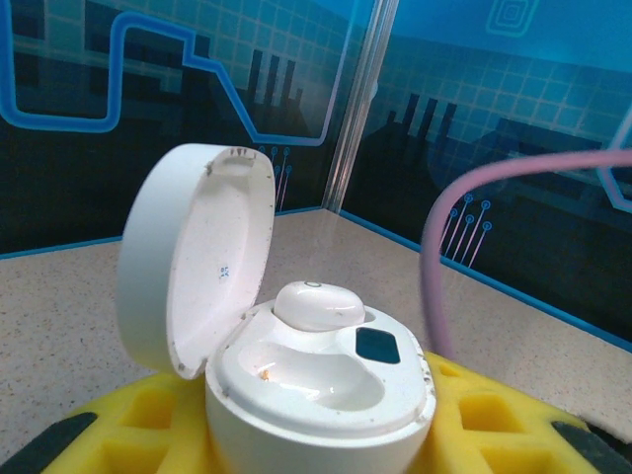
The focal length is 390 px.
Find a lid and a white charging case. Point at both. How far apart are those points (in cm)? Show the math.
Lid: pixel (193, 262), depth ≈ 6.4 cm
White charging case: pixel (326, 390), depth ≈ 5.9 cm
Offset across the image ≈ 2.9 cm
Depth offset = 6.4 − 5.9 = 0.5 cm
Straight-line distance = √(offset across the image² + depth offset²) = √(2.9² + 0.5²) = 2.9 cm
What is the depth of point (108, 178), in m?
0.53
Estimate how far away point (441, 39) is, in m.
0.78
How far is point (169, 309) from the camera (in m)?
0.05
